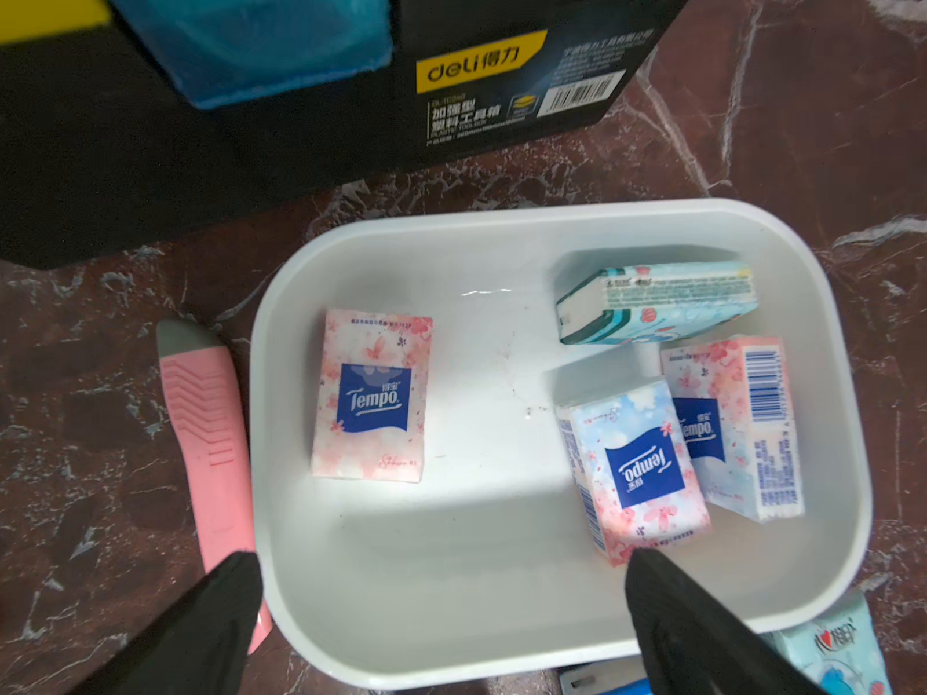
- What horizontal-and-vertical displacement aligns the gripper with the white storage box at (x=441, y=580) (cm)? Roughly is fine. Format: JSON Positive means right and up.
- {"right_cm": 0, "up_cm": -9}
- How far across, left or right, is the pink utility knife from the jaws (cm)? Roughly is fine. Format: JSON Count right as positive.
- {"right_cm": -12}
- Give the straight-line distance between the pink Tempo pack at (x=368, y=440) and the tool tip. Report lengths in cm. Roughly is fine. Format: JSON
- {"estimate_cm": 9}
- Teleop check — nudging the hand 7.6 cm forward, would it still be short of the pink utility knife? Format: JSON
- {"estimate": true}
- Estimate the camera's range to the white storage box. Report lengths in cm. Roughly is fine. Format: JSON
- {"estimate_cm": 19}
